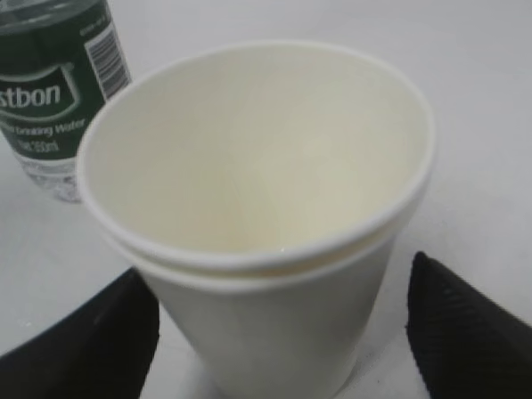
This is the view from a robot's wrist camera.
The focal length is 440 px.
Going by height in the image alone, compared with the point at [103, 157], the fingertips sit lower.
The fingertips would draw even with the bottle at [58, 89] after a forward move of 2.8 inches.
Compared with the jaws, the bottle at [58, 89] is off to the left.
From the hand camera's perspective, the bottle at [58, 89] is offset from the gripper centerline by 1.6 inches up.
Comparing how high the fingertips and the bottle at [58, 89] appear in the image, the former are lower.
